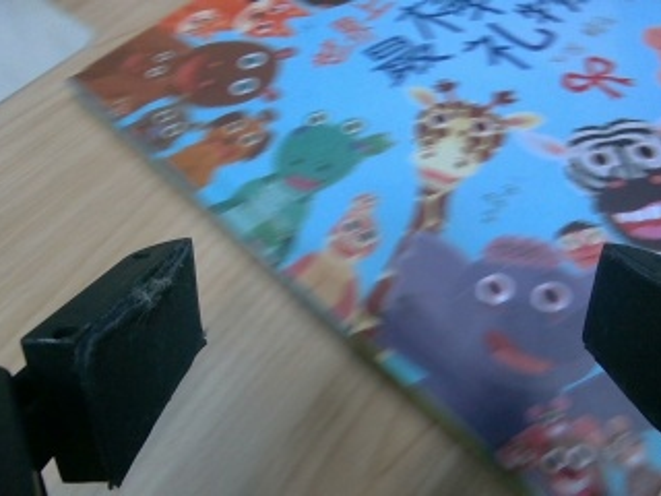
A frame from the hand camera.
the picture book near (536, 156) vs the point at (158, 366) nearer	The point at (158, 366).
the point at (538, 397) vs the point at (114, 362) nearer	The point at (114, 362).
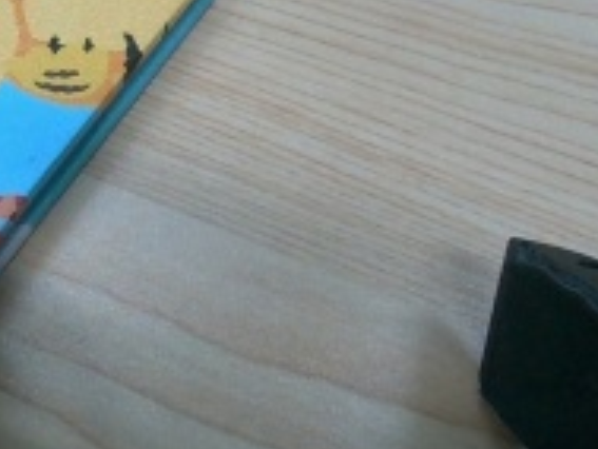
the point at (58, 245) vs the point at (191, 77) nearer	The point at (58, 245).
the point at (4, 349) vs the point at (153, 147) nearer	The point at (4, 349).
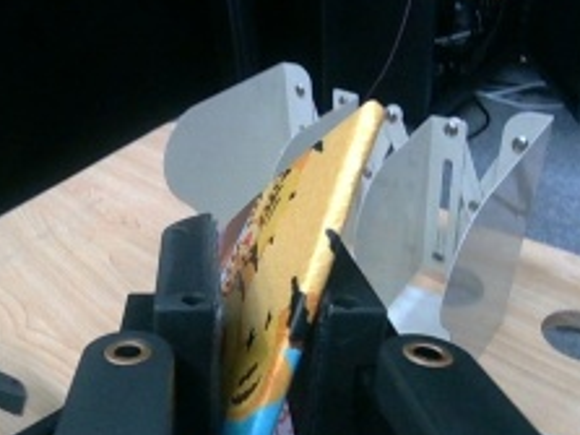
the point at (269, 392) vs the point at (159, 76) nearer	The point at (269, 392).
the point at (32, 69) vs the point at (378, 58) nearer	The point at (32, 69).
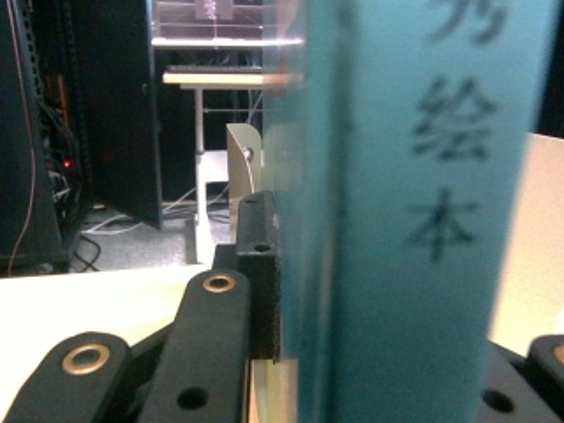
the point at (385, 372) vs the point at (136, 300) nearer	The point at (385, 372).
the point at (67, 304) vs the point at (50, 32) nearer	The point at (67, 304).
